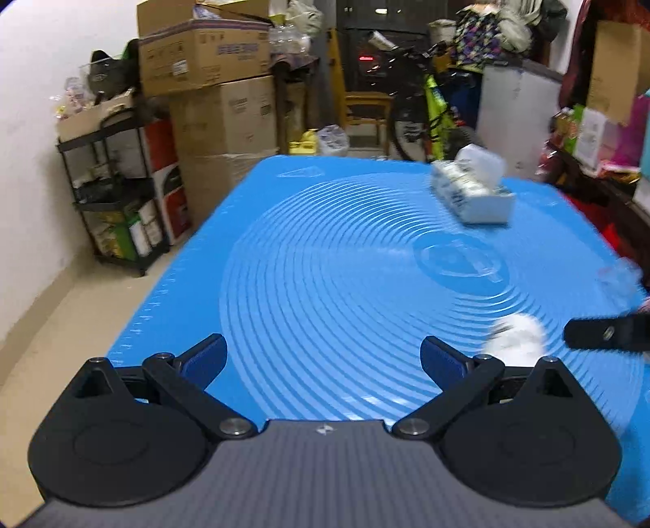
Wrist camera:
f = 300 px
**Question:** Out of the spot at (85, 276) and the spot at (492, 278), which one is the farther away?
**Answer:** spot at (85, 276)

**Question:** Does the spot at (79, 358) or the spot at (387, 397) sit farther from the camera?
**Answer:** spot at (79, 358)

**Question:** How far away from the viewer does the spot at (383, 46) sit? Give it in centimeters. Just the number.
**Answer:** 119.3

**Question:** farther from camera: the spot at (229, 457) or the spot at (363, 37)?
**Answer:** spot at (363, 37)

